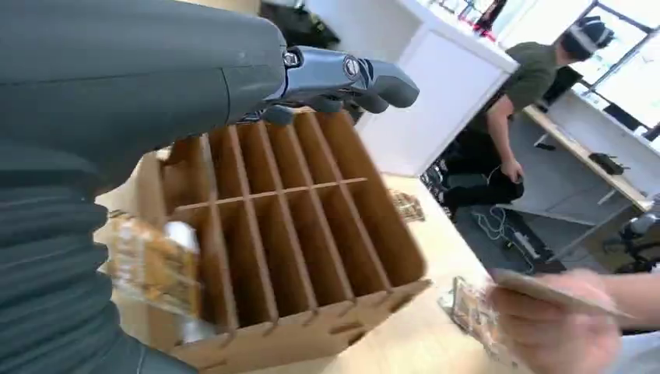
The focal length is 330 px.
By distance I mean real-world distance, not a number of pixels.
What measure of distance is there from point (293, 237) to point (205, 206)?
71mm

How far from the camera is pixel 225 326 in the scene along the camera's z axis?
207 millimetres

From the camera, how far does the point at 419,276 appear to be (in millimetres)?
245

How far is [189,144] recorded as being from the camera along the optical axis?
0.991 ft

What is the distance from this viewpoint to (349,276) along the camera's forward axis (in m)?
0.27

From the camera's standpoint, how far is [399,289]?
0.23m

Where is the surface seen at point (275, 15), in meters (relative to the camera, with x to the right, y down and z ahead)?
(-0.144, -0.415, 0.797)

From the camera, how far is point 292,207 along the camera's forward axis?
0.960 ft

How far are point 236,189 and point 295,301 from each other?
0.10m

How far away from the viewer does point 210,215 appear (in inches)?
9.76

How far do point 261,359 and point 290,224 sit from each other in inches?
4.23

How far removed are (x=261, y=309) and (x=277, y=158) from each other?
0.15 m

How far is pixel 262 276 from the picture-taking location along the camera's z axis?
0.728 ft

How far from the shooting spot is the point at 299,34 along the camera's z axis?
785mm

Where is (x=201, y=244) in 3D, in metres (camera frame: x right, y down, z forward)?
(-0.102, 0.042, 0.252)

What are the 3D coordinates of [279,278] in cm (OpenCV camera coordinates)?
(-4.3, 6.9, 25.6)

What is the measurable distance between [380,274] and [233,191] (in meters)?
0.14
